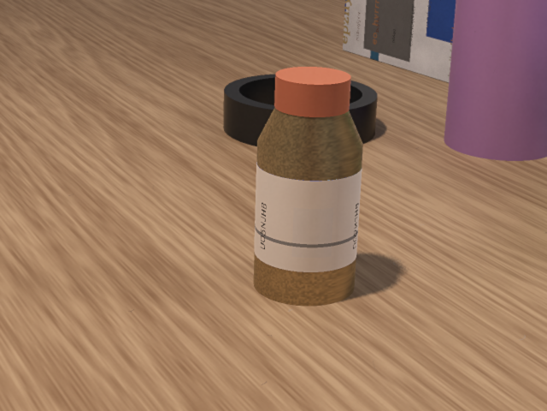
(1) What's the depth of the mug @ (498, 80) in this frame?
Options: 55 inches | 25 inches | 11 inches
Solution: 25 inches
(2) What's the depth of the bottle @ (308, 190) in this frame?
Options: 17 inches | 63 inches | 33 inches | 9 inches
Solution: 17 inches
(3) What's the depth of point (517, 199) in this frame?
Options: 23 inches | 43 inches
Solution: 23 inches
